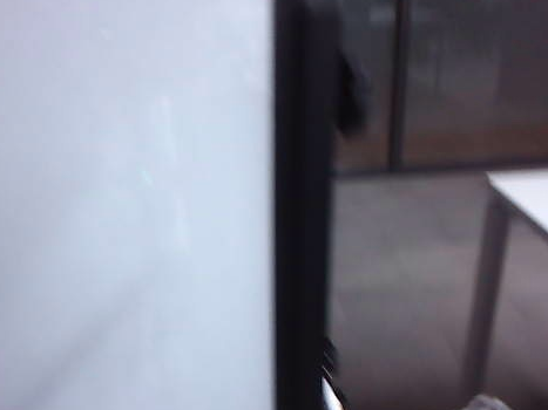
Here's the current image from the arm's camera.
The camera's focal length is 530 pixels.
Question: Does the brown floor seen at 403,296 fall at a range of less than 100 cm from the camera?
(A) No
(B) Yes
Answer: (A)

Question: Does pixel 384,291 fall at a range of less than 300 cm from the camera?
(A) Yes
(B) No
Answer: (A)

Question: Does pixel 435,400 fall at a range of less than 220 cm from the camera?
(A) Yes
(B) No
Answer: (A)

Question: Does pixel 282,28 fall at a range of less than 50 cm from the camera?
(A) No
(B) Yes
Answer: (B)

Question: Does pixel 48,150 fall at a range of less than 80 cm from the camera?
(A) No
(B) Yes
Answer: (B)

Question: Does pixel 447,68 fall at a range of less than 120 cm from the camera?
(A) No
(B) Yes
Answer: (A)

